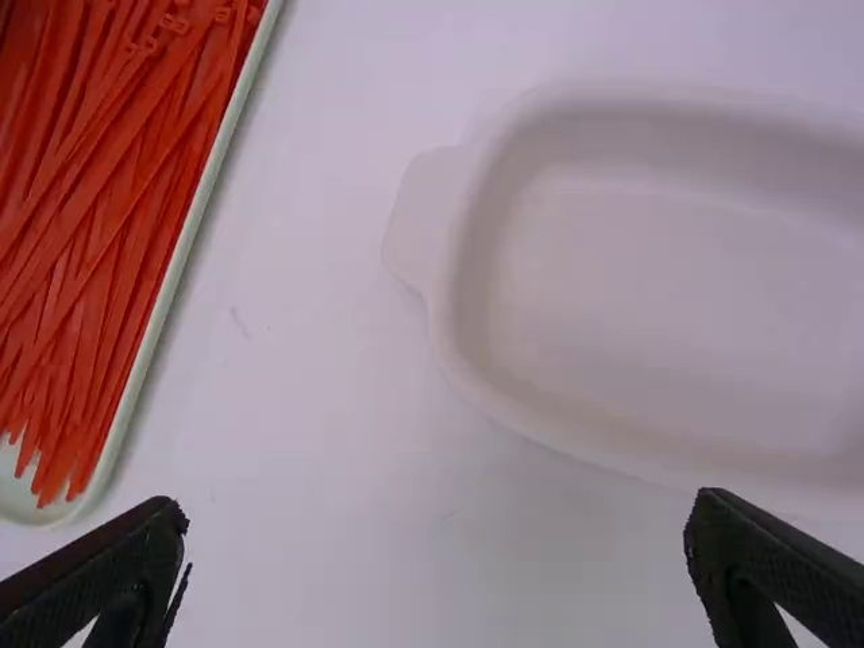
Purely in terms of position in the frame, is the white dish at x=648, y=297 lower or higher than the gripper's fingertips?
Higher.
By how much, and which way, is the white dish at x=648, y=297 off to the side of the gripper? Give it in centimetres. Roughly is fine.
9cm right.
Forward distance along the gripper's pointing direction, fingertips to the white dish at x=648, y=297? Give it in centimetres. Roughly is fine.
Around 14cm.
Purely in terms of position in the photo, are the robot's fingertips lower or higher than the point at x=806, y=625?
Higher.
